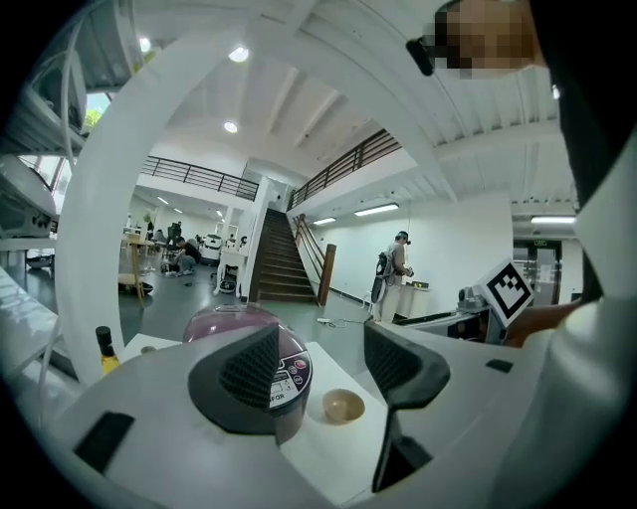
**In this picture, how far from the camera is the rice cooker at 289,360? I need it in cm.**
24.0cm.

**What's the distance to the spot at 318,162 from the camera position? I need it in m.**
7.177m.

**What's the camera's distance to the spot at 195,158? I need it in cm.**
446.8cm.

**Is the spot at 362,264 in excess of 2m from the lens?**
Yes.

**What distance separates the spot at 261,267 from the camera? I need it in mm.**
2342mm.

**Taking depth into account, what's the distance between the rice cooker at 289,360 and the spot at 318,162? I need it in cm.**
851.6cm.

